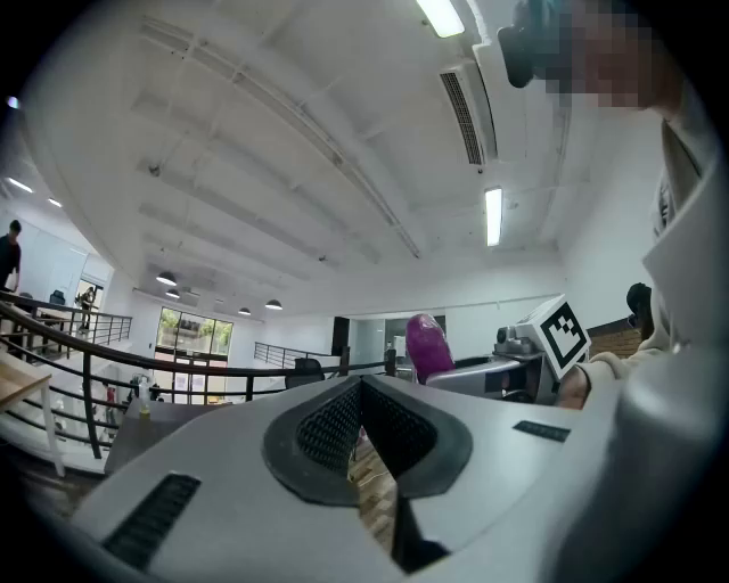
Can you tell how far the eggplant seen at (428, 346) is from the camera?
18 cm
Can you tell how far point (440, 198) is from the camera?
253 cm
Can you tell how far point (507, 264) is from the camera?
284 cm
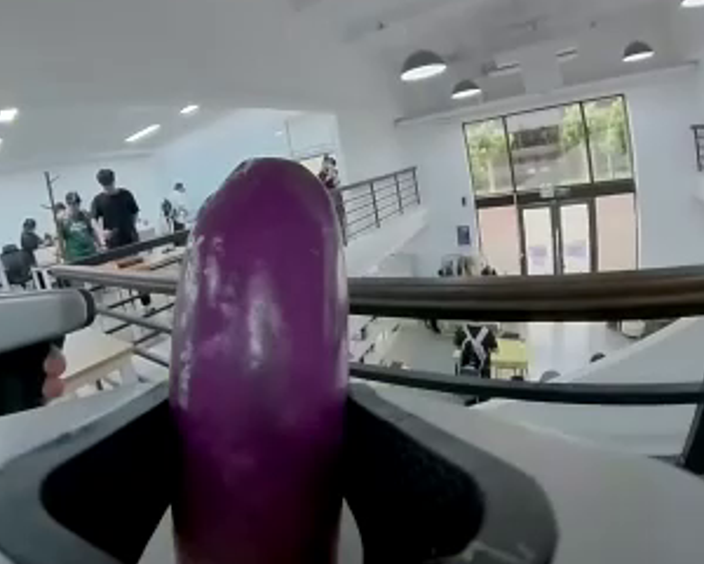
Can you tell how far point (543, 313) is from the camera?
66 cm
Can you tell how far point (482, 233) is from the camera?
818 cm
Can you tell how far point (200, 57) is from the camera?
296 cm
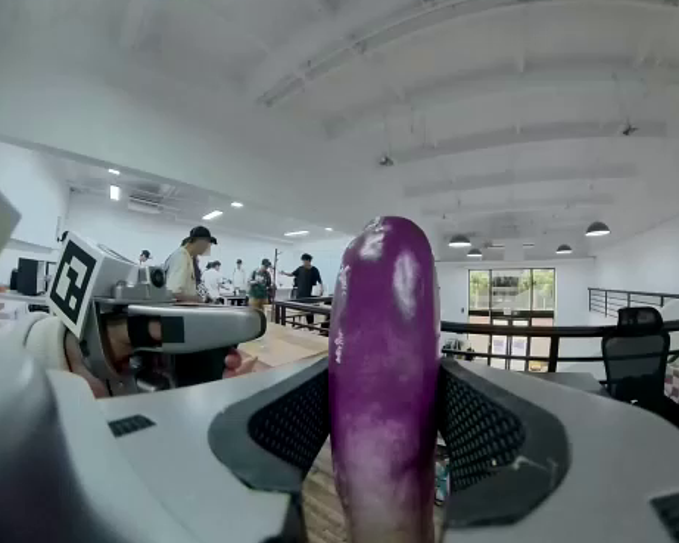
Can you tell how far point (458, 290) is from the camera?
810 cm
Can you tell how far point (563, 96) is from the camera?
149 cm
Can you tell how far point (488, 302) is from the camera?
753 cm
